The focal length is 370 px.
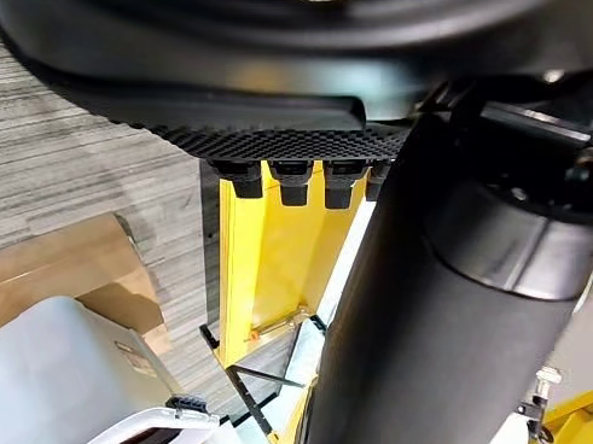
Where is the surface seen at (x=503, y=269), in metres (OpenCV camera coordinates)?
(0.027, 0.006, 0.047)

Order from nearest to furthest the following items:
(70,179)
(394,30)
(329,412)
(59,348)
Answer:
(394,30), (329,412), (59,348), (70,179)

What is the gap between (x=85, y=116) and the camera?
70.7 centimetres

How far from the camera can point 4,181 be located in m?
0.706

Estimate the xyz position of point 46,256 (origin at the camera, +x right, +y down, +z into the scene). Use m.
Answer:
(-0.511, 0.072, 0.783)

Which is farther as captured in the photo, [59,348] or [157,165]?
[157,165]

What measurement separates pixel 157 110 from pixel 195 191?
97.3 cm

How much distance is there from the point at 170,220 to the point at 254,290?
1.081ft

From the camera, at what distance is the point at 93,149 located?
2.492ft

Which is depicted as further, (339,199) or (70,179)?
(70,179)

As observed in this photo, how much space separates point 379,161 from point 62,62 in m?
0.104

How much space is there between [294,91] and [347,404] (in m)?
0.057

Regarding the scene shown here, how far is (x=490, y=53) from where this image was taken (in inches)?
1.67

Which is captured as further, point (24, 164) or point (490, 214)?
point (24, 164)

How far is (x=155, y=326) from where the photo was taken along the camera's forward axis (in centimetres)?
97.2

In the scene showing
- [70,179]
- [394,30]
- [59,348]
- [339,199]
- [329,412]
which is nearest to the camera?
[394,30]

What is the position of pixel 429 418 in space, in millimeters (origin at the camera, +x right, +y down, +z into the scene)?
(23, 34, 61)

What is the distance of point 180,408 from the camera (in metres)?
0.687

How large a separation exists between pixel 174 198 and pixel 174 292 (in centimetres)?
43.9

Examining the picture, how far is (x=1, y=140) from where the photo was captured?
0.657 meters

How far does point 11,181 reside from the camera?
71.3cm

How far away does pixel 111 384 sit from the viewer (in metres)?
0.603
